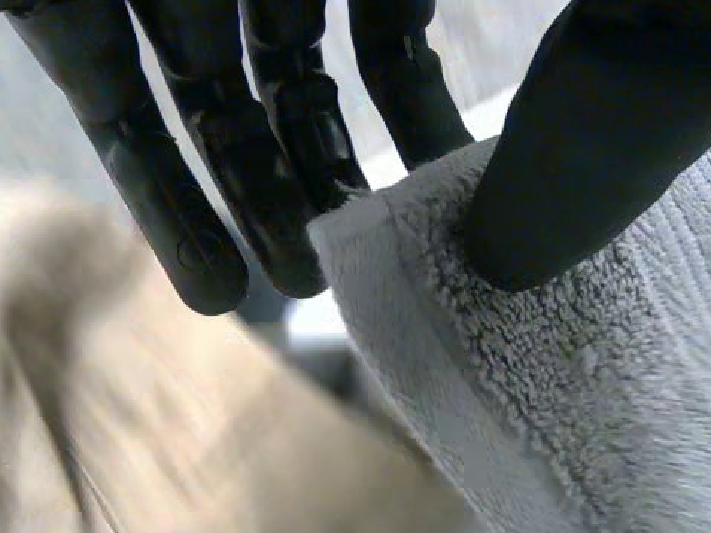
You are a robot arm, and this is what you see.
The distance between the lens and the point at x=230, y=362 is 25.0 cm.
Of the point at x=348, y=466 and the point at x=106, y=313, nearest the camera position is the point at x=348, y=466.
The estimated distance from the point at x=348, y=466 to the point at x=213, y=417 is 6.6 cm.
